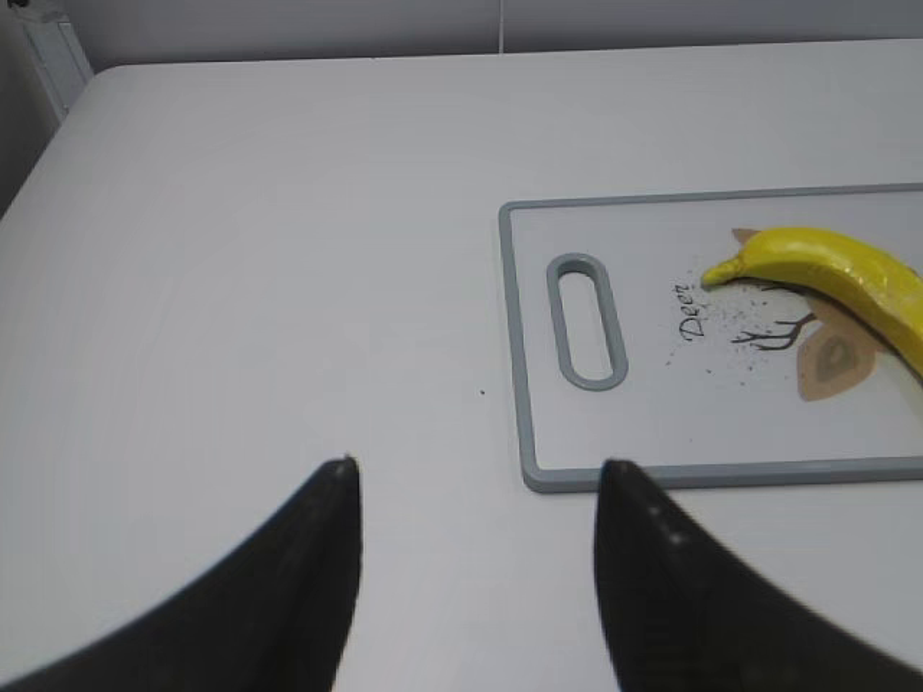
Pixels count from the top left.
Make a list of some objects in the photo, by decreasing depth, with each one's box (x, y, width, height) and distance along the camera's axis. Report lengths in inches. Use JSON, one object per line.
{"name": "yellow banana", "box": [702, 228, 221, 148], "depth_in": 16.3}
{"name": "white cutting board", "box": [502, 190, 421, 296], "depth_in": 16.0}

